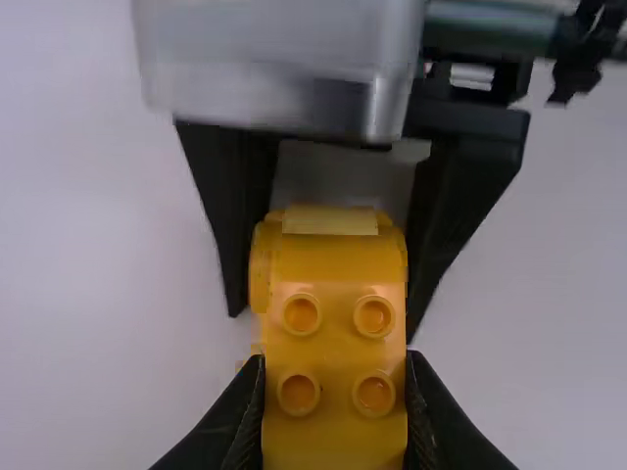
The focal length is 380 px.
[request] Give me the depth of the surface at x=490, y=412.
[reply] About 14.7 cm from the camera.
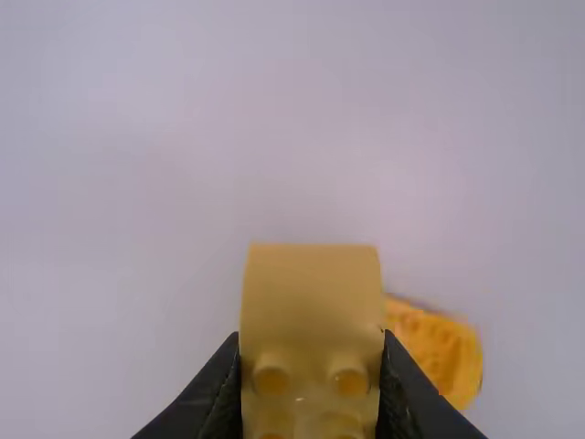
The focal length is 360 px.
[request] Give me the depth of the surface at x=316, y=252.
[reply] About 9.2 cm from the camera.
